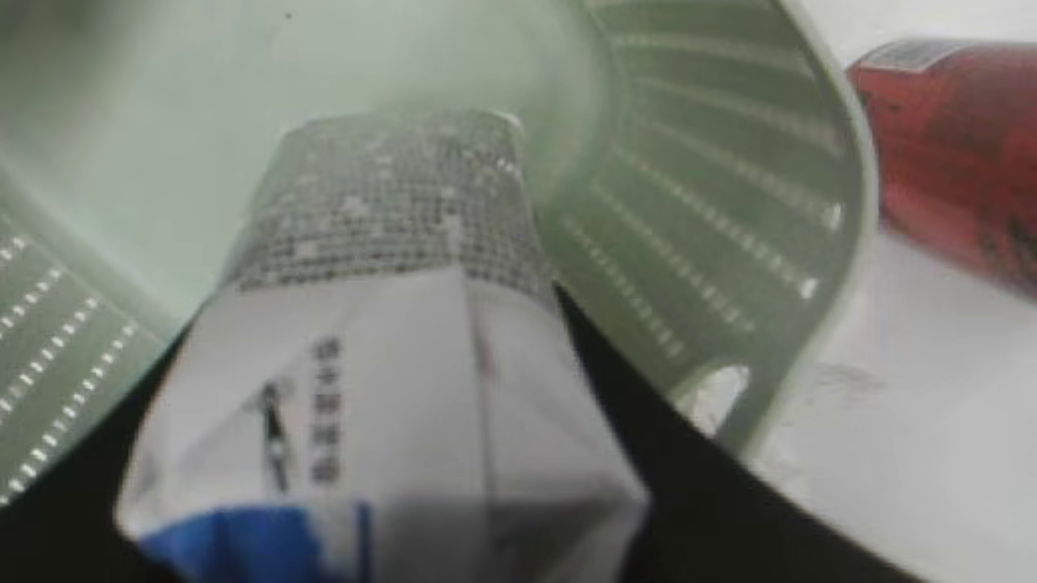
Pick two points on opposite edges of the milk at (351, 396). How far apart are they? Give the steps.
Actual size ≈ 3.5 cm
Endpoints: (157, 396), (594, 396)
Apparent size = 594 − 157 = 437 px
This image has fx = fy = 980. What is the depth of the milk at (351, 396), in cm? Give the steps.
Depth = focal length × actual size / apparent size = 980 × 3.5 / 437 = 7.8 cm
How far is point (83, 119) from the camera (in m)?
0.28
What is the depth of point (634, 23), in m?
0.26
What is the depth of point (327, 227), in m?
0.10
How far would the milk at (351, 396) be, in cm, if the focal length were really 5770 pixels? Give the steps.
Depth = focal length × actual size / apparent size = 5770 × 3.5 / 437 = 46.2 cm
